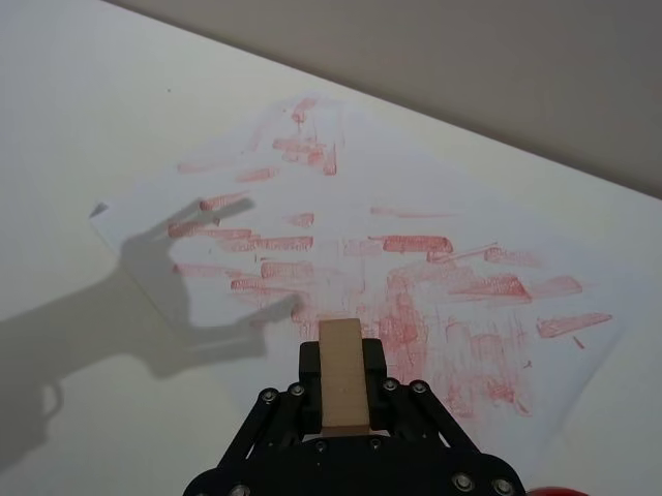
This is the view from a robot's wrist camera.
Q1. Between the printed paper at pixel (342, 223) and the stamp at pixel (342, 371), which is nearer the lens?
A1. The stamp is the nearer one.

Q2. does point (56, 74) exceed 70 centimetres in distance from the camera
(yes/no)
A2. no

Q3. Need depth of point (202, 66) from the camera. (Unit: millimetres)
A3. Maybe 383 millimetres.

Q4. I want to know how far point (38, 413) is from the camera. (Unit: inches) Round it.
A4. The camera is 8 inches from point (38, 413).

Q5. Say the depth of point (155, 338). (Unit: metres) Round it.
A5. Estimated at 0.22 metres.

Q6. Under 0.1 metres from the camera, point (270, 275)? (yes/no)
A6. no

